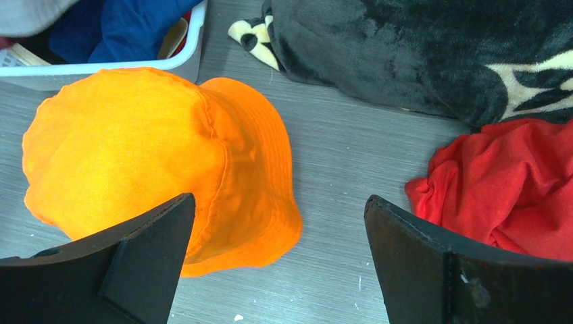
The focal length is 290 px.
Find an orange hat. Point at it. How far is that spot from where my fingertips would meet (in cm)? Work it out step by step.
Where the fingertips would meet: pixel (277, 201), depth ≈ 14.9 cm
Orange hat: pixel (140, 138), depth ≈ 17.7 cm
Ahead = object depth - fingertip depth = 17.7 - 14.9 = 2.8 cm
Right of the fingertips ≈ -8.4 cm
Down from the fingertips ≈ -3.5 cm
Straight-line distance = sqrt(ahead^2 + right^2 + down^2) = sqrt(2.8^2 + (-8.4)^2 + (-3.5)^2) = 9.5 cm
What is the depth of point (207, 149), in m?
0.184
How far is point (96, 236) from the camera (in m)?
0.091
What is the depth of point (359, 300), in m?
0.348
